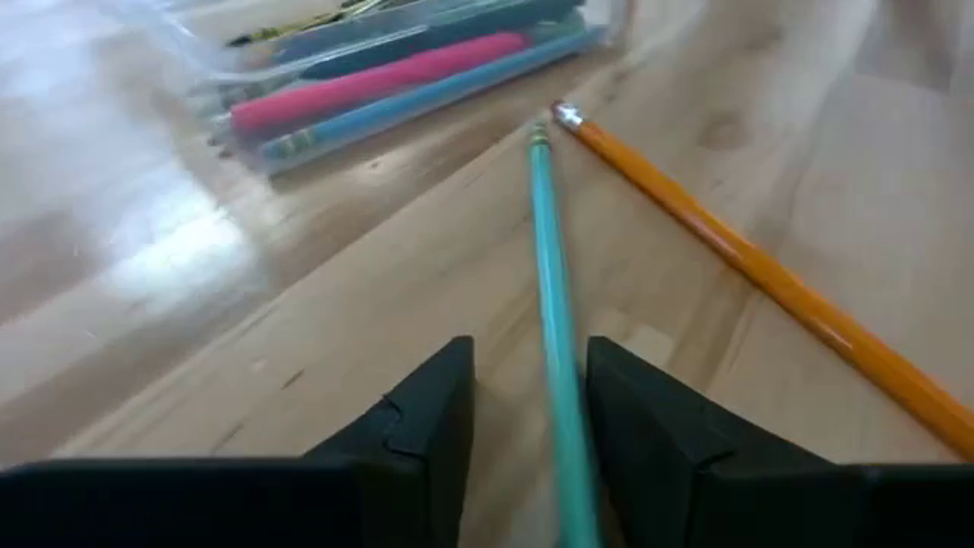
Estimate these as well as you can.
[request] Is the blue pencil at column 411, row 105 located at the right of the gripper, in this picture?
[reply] No.
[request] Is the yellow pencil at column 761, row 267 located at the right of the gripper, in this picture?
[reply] Yes.
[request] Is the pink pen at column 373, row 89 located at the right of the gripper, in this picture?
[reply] No.
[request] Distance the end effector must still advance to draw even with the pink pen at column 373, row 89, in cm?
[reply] The pink pen at column 373, row 89 is 10.9 cm ahead.
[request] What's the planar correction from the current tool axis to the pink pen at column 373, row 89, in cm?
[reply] You'd move 5.6 cm to the left and 5.9 cm up.
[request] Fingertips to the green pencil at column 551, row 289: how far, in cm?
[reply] 2.4 cm in a straight line.
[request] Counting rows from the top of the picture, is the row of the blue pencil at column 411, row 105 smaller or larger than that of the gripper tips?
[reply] The row number is smaller for the blue pencil at column 411, row 105.
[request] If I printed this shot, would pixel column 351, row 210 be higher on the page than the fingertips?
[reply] Yes.
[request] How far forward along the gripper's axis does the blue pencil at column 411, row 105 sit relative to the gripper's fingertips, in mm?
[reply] Estimated 103 mm.
